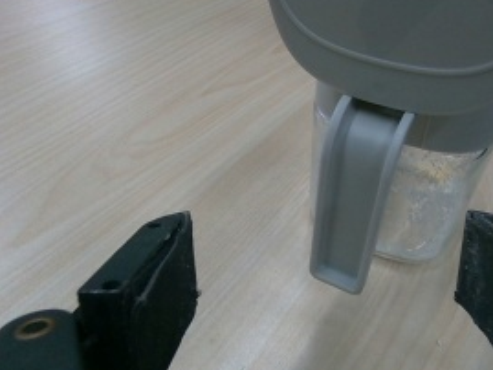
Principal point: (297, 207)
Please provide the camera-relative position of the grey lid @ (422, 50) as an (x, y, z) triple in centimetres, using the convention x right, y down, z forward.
(3.2, -4.0, 10.1)
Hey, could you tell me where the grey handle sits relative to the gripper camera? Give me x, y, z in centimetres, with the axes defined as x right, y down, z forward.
(2.0, -2.1, 11.8)
